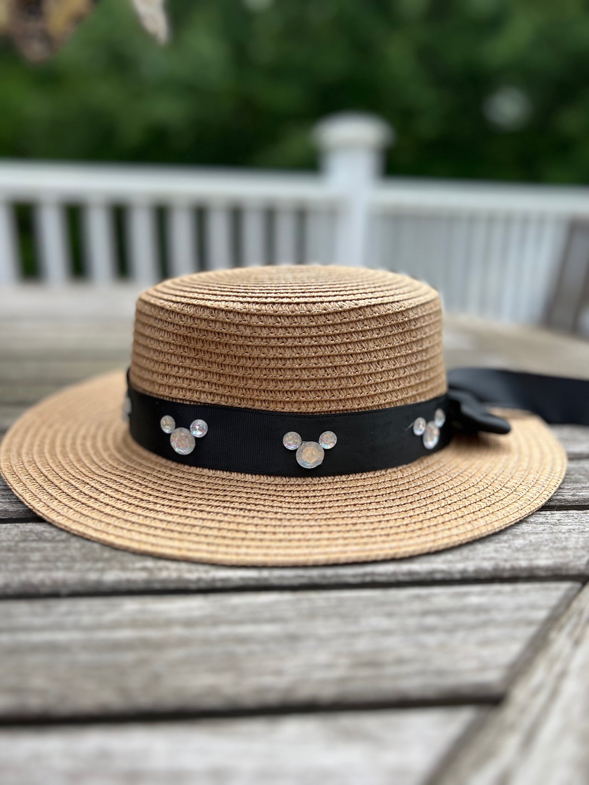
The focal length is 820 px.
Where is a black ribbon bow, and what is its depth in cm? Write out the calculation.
Pixel: (473, 414)
Edges: (448, 399), (508, 432)
Size in the image = sqrt((508 - 448)**2 + (432 - 399)**2) = 68 px
Physical size ~ 4.6 cm
Depth = focal length * physical size / size in the image = 820 * 4.6 / 68 = 55.5 cm
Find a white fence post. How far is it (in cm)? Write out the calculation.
Pixel: (353, 176)
Edges: (353, 115), (353, 265)
Size in the image = 265 - 115 = 150 px
Physical size ~ 21.3 cm
Depth = focal length * physical size / size in the image = 820 * 21.3 / 150 = 116.4 cm
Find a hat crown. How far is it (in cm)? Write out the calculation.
Pixel: (290, 338)
Edges: (135, 338), (441, 341)
Size in the image = sqrt((441 - 135)**2 + (341 - 338)**2) = 306 px
Physical size ~ 18.7 cm
Depth = focal length * physical size / size in the image = 820 * 18.7 / 306 = 50.1 cm
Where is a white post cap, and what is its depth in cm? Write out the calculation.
Pixel: (353, 132)
Edges: (313, 133), (393, 131)
Size in the image = sqrt((393 - 313)**2 + (133 - 131)**2) = 80 px
Physical size ~ 11.5 cm
Depth = focal length * physical size / size in the image = 820 * 11.5 / 80 = 117.9 cm
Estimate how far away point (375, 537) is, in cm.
46.9
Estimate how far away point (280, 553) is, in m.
0.459
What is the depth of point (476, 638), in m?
0.428
